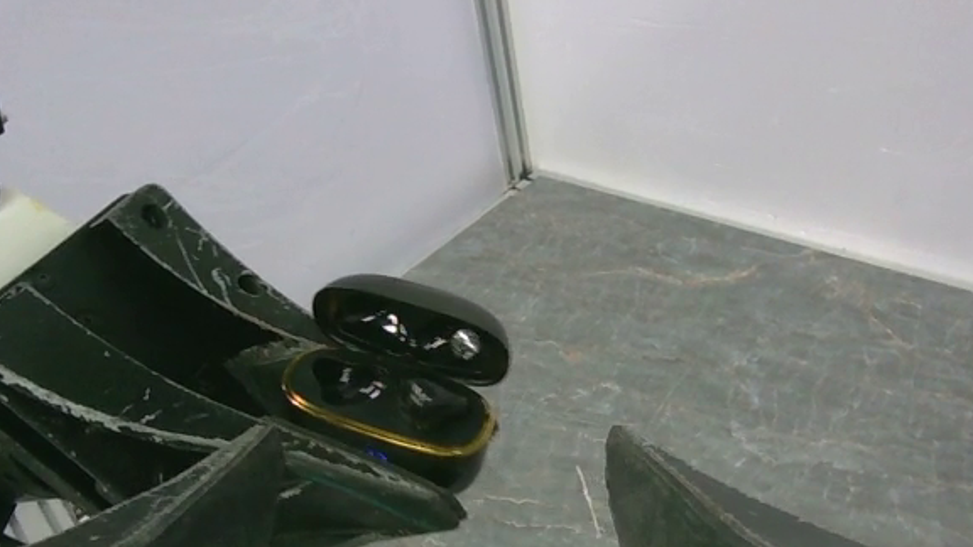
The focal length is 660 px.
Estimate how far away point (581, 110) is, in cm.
84.7
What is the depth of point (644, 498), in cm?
12.3
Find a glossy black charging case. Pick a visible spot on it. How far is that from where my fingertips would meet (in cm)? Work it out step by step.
Where the fingertips would meet: pixel (442, 444), depth ~ 14.9 cm
Glossy black charging case: pixel (389, 392), depth ~ 16.7 cm
Forward = object depth - fingertip depth = 16.7 - 14.9 = 1.8 cm
Right of the fingertips ~ -1.4 cm
Down from the fingertips ~ -1.1 cm
Straight-line distance = sqrt(forward**2 + right**2 + down**2) = sqrt(1.8**2 + (-1.4)**2 + (-1.1)**2) = 2.5 cm
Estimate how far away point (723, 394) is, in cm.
57.6
